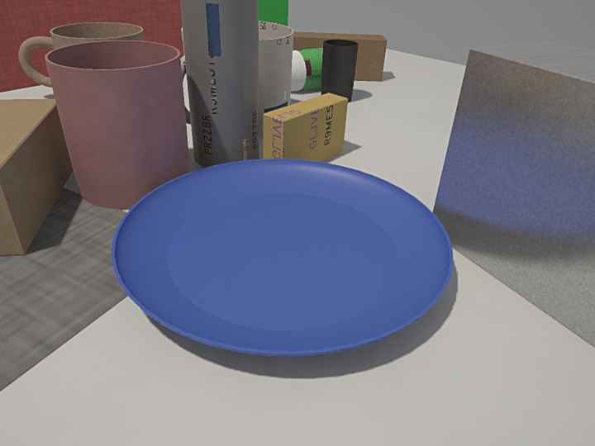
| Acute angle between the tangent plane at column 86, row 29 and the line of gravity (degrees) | 2 |
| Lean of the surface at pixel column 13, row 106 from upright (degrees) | 90 |
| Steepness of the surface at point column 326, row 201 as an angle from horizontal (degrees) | 2 |
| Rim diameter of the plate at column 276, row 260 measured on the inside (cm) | 18.5 |
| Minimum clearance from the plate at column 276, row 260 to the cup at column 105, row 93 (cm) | 0.5 |
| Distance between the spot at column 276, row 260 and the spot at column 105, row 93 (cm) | 13.9 |
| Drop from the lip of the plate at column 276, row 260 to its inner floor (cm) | 1.4 |
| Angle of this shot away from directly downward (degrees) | 58 |
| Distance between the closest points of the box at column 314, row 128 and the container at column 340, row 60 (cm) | 12.0 |
